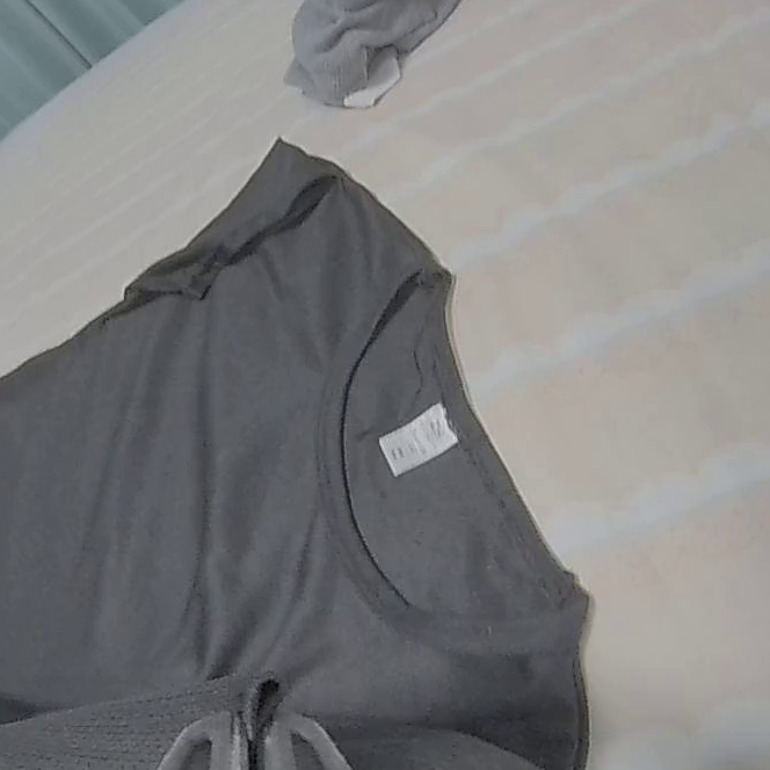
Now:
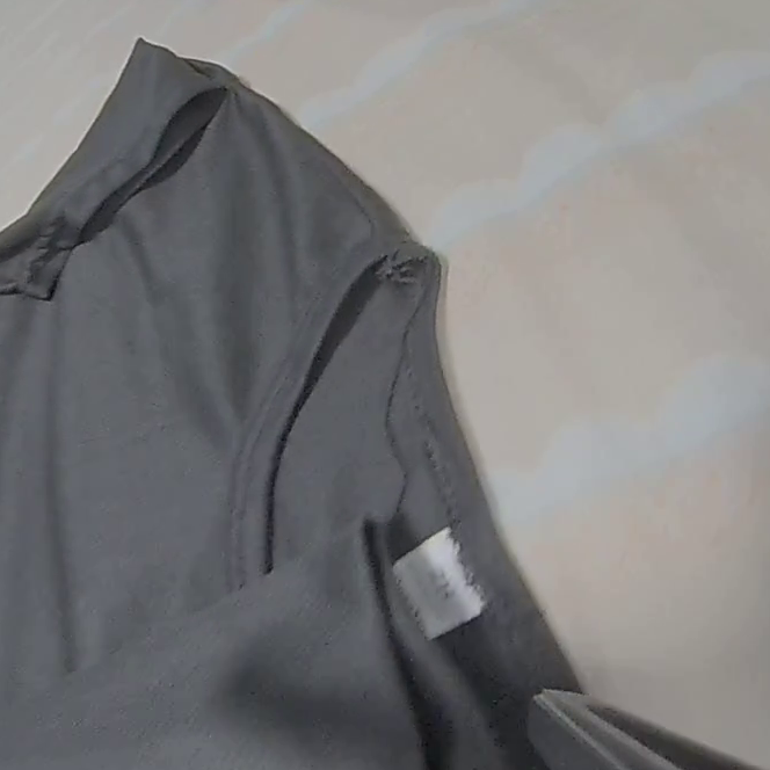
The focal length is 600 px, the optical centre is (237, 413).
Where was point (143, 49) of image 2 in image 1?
[281, 145]
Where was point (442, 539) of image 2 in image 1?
[437, 408]
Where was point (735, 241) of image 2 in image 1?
[609, 262]
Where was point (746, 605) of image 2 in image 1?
[594, 428]
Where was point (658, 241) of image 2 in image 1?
[567, 264]
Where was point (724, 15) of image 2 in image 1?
[635, 141]
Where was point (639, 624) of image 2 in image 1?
[537, 439]
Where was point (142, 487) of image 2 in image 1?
[266, 397]
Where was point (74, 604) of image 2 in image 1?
[213, 466]
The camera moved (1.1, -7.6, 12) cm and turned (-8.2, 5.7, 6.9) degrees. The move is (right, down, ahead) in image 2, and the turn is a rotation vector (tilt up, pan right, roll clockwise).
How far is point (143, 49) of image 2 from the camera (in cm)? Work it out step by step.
Same point in image 1: (281, 145)
Lens distortion: too large to triangulate
Depth by eye ≈ 26.0 cm
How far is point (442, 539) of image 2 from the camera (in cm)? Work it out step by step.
Same point in image 1: (437, 408)
Lens distortion: too large to triangulate
Depth by eye ≈ 13.3 cm
